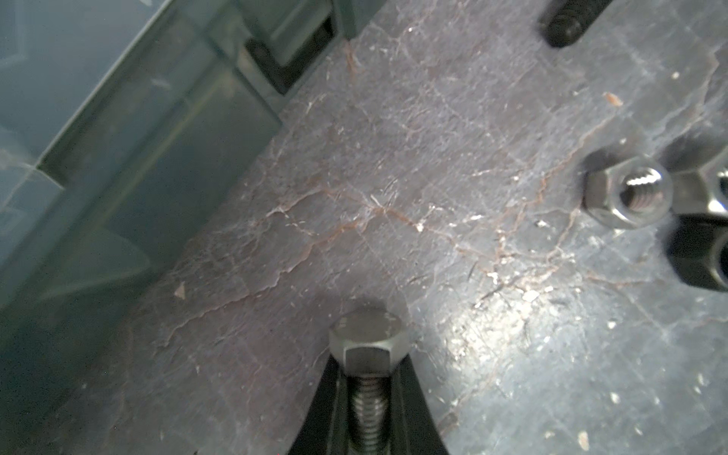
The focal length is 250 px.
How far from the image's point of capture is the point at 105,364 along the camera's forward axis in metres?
0.10

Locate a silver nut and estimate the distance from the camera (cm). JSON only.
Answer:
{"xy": [626, 193], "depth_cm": 9.3}

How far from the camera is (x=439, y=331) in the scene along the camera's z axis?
9.8cm

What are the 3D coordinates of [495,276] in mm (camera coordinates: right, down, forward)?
(48, 20, 97)

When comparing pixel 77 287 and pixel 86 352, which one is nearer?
pixel 77 287

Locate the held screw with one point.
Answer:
(366, 338)

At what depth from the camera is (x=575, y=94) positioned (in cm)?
9.7

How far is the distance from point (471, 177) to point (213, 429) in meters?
0.14

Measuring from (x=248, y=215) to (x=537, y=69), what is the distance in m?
0.12

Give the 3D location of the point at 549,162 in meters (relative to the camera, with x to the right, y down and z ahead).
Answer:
(0.069, -0.020, 0.097)

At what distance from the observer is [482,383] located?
9.7 cm

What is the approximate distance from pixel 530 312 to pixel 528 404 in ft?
0.11

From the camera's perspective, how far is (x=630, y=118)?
0.10 meters

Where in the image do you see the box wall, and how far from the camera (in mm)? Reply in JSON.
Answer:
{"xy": [137, 157], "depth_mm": 54}

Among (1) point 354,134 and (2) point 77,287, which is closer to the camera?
(2) point 77,287

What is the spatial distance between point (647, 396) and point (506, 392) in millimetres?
52

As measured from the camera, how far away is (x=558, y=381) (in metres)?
0.10

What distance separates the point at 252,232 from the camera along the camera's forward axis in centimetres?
10.0

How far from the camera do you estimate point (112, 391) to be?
102 mm

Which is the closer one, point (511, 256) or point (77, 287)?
point (77, 287)
